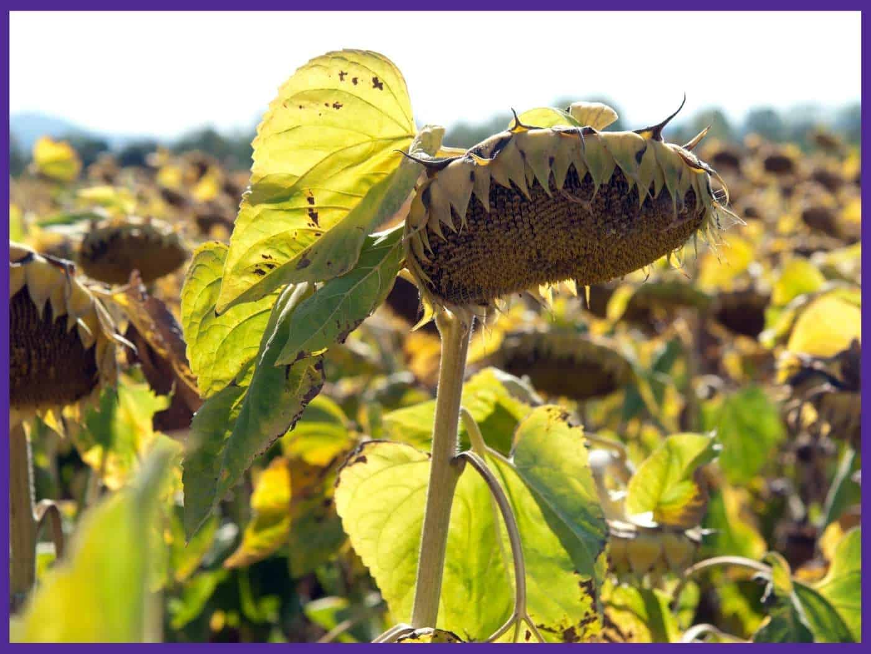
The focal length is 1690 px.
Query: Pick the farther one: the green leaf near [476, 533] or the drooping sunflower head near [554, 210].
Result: the green leaf
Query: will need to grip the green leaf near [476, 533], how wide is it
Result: 19 centimetres
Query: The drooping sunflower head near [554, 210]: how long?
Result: 19 centimetres
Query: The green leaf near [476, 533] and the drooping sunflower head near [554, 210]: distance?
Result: 31 centimetres
